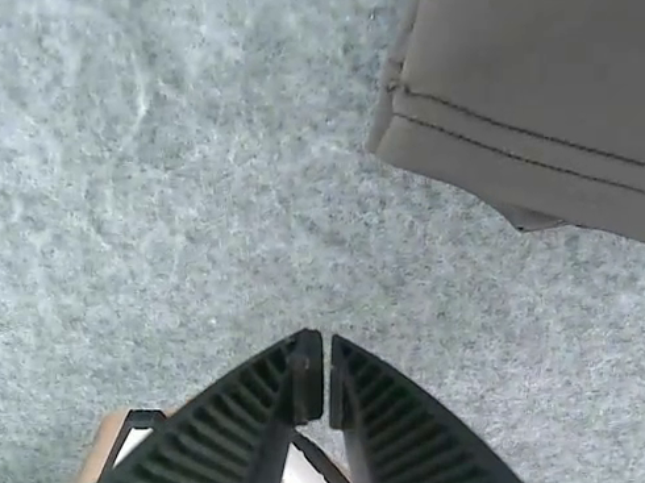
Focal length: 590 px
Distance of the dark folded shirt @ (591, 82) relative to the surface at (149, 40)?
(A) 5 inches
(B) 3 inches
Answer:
A
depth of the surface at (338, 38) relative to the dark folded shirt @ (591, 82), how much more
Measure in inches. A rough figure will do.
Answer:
2 inches
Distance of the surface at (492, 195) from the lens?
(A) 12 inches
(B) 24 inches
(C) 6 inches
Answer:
C
